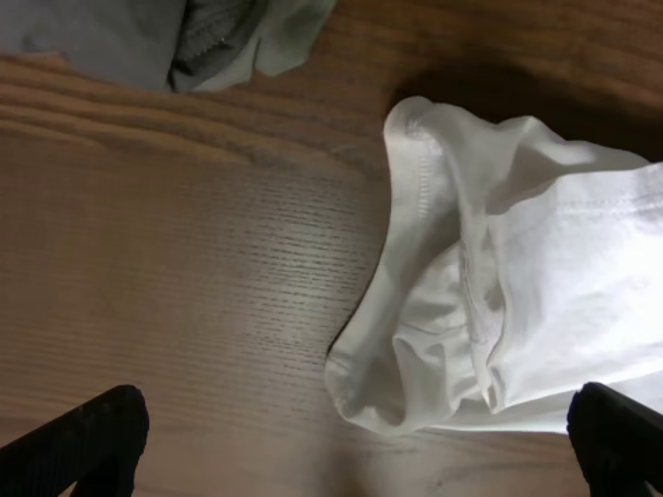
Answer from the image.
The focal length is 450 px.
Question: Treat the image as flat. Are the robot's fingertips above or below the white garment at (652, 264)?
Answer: In the image, the robot's fingertips are below the white garment at (652, 264).

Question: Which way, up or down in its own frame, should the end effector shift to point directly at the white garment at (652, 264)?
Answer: Move the gripper down.

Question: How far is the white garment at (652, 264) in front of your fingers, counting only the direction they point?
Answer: 4.7 in or so.

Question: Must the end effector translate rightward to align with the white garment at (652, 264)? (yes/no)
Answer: Yes

